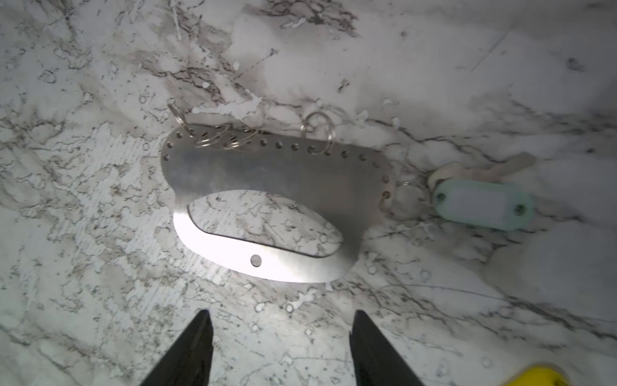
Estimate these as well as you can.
<question>Looking at this photo, what's the depth of the point at <93, 338>?</question>
<answer>17.9 centimetres</answer>
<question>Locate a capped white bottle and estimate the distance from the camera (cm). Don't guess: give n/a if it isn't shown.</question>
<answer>n/a</answer>
<question>Quick one: depth of the point at <337, 42>?</question>
<answer>15.2 centimetres</answer>
